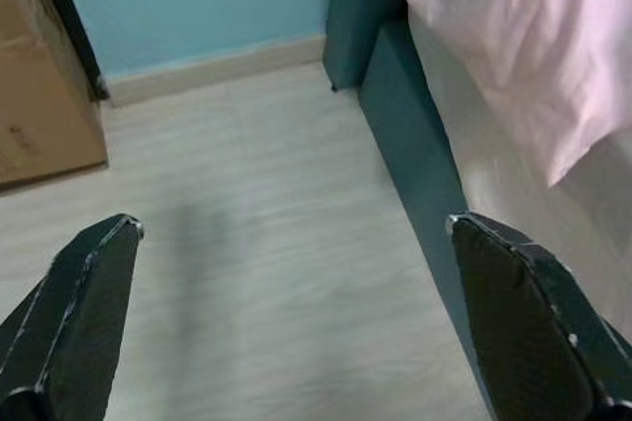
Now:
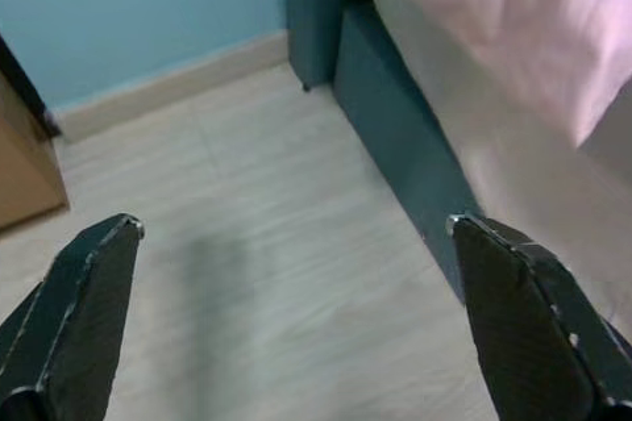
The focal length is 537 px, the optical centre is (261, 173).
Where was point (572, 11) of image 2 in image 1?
[563, 80]
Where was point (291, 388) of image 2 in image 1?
[285, 350]
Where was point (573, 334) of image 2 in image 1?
on the gripper
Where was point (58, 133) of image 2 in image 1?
[106, 97]
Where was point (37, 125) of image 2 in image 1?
[90, 88]
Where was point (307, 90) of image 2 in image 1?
[335, 90]
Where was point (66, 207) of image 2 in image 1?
[105, 165]
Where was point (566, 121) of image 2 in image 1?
[545, 165]
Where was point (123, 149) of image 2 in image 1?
[162, 119]
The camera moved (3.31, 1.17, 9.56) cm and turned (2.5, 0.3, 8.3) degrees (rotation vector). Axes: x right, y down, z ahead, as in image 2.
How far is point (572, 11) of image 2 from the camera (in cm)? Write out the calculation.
In image 1: (563, 80)
Lens distortion: small
Corrected for the turn = (563, 80) rotated by (-2.5, -0.3, -8.3) degrees = (542, 62)
Shift in y = 62 - 11 = 51 px
Pixels from centre = 62 - 173 = -111 px
Depth = (focal length * move down - pixels from centre * move ahead) / shift = (537 * 1.17 - (-111) * 9.56) / 51 = (628.29 - (-1061.16)) / 51 = 1689.45 / 51 = 33.1 cm
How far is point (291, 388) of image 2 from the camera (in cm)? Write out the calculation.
In image 1: (285, 350)
Lens distortion: small
Corrected for the turn = (285, 350) rotated by (-2.5, -0.3, -8.3) degrees = (310, 371)
Shift in x = 310 - 291 = 19 px
Pixels from centre = 310 - 261 = 49 px
Depth = (focal length * move right - pixels from centre * move ahead) / shift = (537 * 3.31 - 49 * 9.56) / 19 = (1777.47 - 468.44) / 19 = 1309.03 / 19 = 68.9 cm
